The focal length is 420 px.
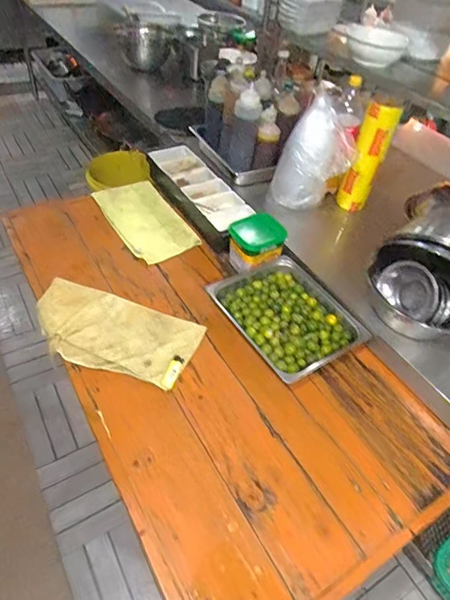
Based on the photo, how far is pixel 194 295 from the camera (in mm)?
1112

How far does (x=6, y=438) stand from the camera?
161.1 cm

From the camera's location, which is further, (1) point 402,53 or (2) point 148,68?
(2) point 148,68

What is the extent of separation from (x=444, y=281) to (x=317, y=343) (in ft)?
0.991

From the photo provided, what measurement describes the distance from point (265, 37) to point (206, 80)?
290mm

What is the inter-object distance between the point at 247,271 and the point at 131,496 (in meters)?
0.594

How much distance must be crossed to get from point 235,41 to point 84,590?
8.221 ft

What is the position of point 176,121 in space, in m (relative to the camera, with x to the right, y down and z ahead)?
(-0.213, -0.784, 1.846)

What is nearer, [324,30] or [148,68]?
[324,30]

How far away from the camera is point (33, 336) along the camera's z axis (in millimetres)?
1874

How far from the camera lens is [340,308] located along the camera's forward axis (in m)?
1.077

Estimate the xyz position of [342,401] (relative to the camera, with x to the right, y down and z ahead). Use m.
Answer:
(0.252, 0.220, 0.906)

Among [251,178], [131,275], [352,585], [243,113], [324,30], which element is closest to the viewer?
[352,585]

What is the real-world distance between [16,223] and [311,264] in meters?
0.968

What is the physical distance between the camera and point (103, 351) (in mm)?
939

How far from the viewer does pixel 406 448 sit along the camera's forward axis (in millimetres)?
855

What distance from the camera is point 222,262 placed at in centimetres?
118.7

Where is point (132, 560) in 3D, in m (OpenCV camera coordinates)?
(-0.283, 0.803, 1.294)

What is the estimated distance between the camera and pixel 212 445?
0.817 metres

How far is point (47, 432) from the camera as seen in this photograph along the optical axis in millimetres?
1616

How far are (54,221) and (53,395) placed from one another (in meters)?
0.821

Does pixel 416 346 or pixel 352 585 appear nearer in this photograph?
pixel 352 585

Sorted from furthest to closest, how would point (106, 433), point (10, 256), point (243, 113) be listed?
point (10, 256) → point (243, 113) → point (106, 433)
